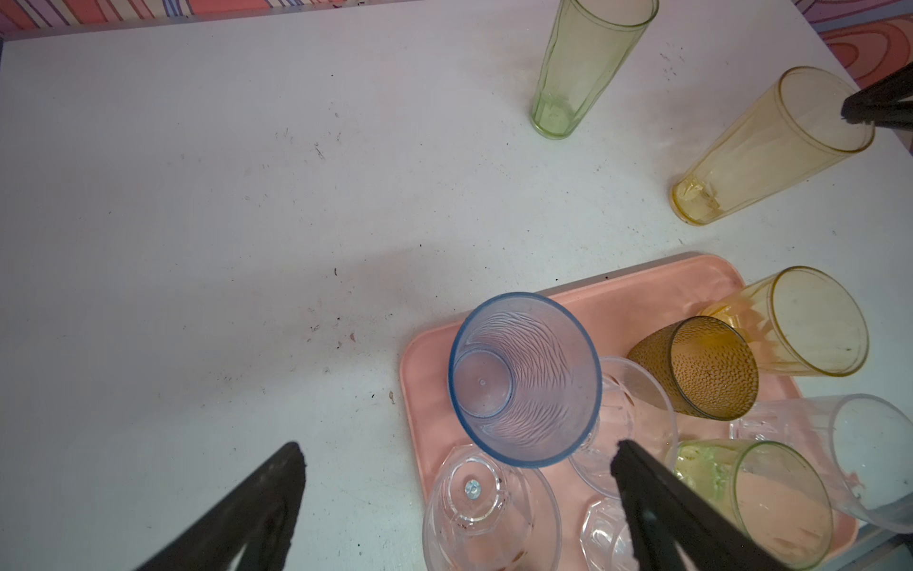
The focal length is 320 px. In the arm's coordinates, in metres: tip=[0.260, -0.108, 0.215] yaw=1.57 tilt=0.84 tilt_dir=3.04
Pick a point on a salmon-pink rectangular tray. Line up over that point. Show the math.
Salmon-pink rectangular tray: pixel (626, 306)
Spot straight below the gripper: (430, 430)
Offset right in the picture ~ 0.204 m
Offset up in the picture ~ 0.111 m
Picture right, in the arm's axes = (cos(yaw), sin(yaw)) = (cos(1.57), sin(1.57)) = (0.001, 1.000)
Picture up, in the arm's axes = (-sin(yaw), cos(yaw)) = (-1.000, 0.001)
Move = offset right * picture right + offset up * picture up = 0.204 * (0.001, 1.000) + 0.111 * (-1.000, 0.001) = (-0.111, 0.204) m
Goal = tip + move = (0.260, -0.108) + (-0.111, 0.204) = (0.149, 0.096) m
Distance to move = sqrt((-0.111)**2 + 0.204**2) = 0.232 m
Lined up before moving (within 0.02 m)? 0.232 >= 0.02, so no
